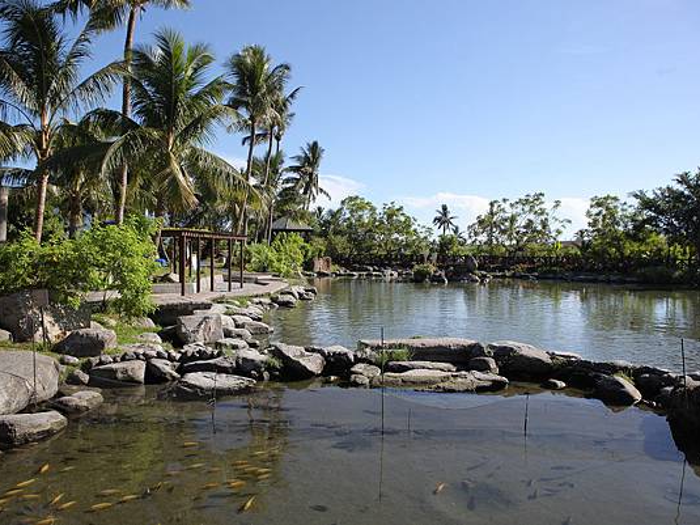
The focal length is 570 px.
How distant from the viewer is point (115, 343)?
34.8 ft

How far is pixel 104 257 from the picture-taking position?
11.3 m

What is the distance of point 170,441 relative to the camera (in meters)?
6.91

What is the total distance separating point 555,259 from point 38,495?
47.8m

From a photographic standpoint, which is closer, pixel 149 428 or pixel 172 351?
pixel 149 428

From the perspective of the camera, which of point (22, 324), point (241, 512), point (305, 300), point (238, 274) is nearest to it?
point (241, 512)

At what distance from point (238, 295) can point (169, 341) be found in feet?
25.5

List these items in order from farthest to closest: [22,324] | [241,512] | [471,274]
1. [471,274]
2. [22,324]
3. [241,512]

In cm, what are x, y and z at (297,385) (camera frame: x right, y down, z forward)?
(-90, 212, 980)

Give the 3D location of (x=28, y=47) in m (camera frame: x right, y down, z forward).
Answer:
(-8.87, -5.91, 15.62)

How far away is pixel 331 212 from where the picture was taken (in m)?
63.3

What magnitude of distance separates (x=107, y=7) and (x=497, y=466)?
694 inches

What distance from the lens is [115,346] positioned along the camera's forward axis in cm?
1058

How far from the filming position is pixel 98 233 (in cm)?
1138

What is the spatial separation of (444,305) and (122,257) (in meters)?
15.2

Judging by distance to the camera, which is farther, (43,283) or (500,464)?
(43,283)

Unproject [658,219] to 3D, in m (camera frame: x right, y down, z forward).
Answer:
(22.86, -3.19, 42.26)

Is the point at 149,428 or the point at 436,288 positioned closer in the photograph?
the point at 149,428

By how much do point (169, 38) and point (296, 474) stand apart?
16070 millimetres

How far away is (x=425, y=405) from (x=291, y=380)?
2625 mm

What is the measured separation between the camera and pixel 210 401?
8.67 meters

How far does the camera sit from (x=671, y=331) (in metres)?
16.9

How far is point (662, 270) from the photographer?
38875 mm
